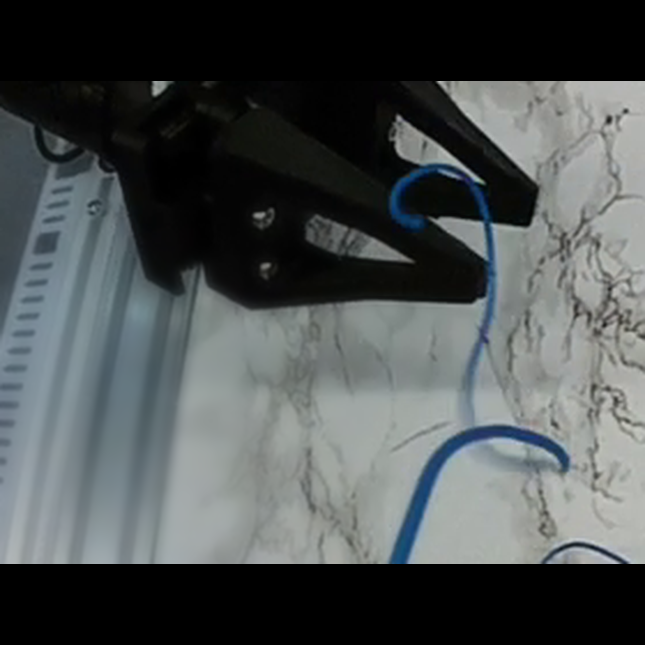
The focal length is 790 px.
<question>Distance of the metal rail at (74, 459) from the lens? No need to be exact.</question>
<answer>40 cm.</answer>
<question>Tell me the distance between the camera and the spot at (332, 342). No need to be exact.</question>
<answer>37 cm.</answer>
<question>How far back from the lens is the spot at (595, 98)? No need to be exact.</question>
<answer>38 cm.</answer>
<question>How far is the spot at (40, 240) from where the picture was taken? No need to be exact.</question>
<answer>47 cm.</answer>
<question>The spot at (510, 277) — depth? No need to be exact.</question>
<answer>36 cm.</answer>
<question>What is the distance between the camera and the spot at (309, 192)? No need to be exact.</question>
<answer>21 cm.</answer>
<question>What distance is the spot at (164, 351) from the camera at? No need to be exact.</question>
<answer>40 cm.</answer>
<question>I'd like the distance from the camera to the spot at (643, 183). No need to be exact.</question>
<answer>36 cm.</answer>
